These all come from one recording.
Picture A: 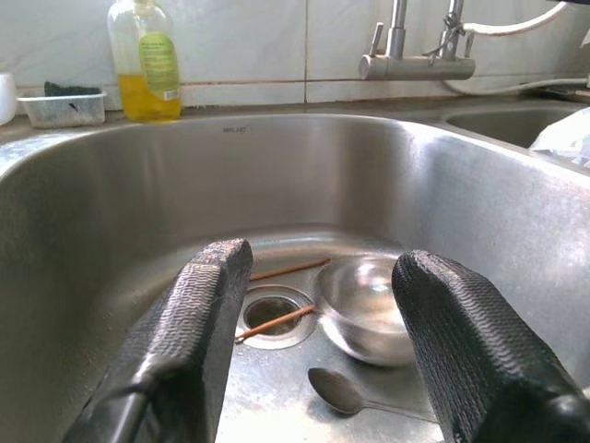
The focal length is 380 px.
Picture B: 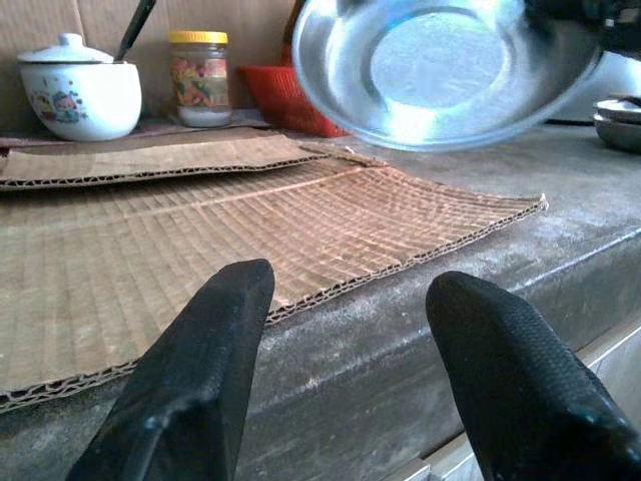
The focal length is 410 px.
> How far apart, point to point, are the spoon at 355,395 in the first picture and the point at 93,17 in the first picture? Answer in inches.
My estimate is 19.0 inches.
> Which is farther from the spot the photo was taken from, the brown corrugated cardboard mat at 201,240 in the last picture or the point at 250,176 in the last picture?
It's the point at 250,176 in the last picture.
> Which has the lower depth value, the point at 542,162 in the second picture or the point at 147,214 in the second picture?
Going with the point at 147,214 in the second picture.
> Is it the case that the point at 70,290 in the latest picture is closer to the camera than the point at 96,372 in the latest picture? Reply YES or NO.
NO.
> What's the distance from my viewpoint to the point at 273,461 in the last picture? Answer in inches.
Somewhere near 5.2 inches.
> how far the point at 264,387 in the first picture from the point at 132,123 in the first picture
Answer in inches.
Somewhere around 12.4 inches.
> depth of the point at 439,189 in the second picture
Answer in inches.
10.2 inches from the camera.
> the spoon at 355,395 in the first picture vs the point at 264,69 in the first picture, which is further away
The more distant is the point at 264,69 in the first picture.
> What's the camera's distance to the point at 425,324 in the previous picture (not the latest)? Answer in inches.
3.3 inches, roughly.
